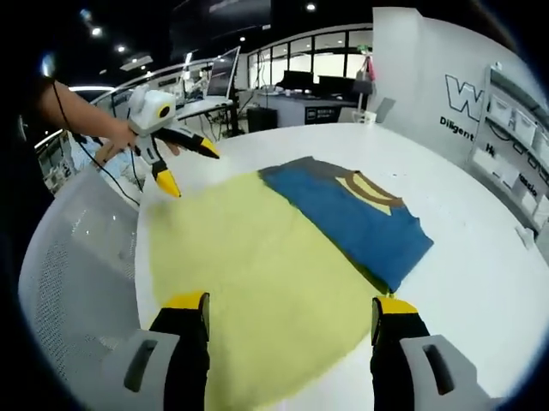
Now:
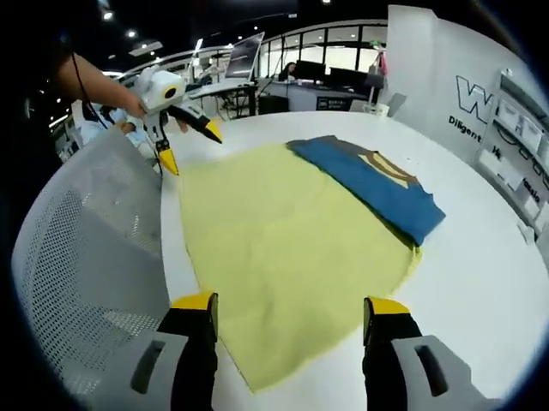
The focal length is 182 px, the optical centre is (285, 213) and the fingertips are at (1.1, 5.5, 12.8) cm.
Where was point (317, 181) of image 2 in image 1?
[287, 217]
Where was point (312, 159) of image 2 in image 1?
[282, 191]
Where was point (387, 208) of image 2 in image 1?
[360, 247]
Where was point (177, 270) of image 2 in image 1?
[149, 315]
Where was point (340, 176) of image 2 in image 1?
[310, 211]
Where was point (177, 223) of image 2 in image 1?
[148, 265]
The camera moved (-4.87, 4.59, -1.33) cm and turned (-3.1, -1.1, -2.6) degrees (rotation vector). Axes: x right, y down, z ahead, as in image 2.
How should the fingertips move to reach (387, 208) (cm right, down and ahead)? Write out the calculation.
Same point in image 1: (360, 247)
Lens distortion: too large to triangulate
Depth by eye ≈ 24.6 cm
Right of the camera ≈ 15.5 cm
Down from the camera ≈ -0.8 cm
Offset = (right, down, depth) - fingertips = (15.5, -0.8, 24.6) - (1.1, 5.5, 12.8) = (14.4, -6.3, 11.8) cm
If I closed now, would that point be between the fingertips? no
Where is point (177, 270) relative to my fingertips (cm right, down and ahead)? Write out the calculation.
Same point in image 1: (149, 315)
Lens distortion: too large to triangulate
Depth by eye ≈ 17.1 cm
Right of the camera ≈ -12.0 cm
Down from the camera ≈ 6.3 cm
Offset = (right, down, depth) - fingertips = (-12.0, 6.3, 17.1) - (1.1, 5.5, 12.8) = (-13.1, 0.8, 4.3) cm
If I closed now, would that point be between the fingertips? no
